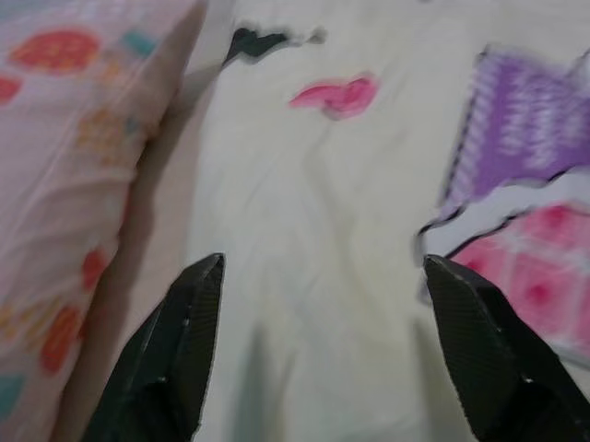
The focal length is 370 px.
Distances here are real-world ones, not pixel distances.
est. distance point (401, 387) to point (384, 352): 1.5 centimeters
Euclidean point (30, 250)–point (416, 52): 30.9 centimeters
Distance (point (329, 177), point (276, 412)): 13.2 centimeters
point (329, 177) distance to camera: 22.7 centimeters
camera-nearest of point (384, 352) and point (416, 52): point (384, 352)
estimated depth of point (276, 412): 15.9 centimeters
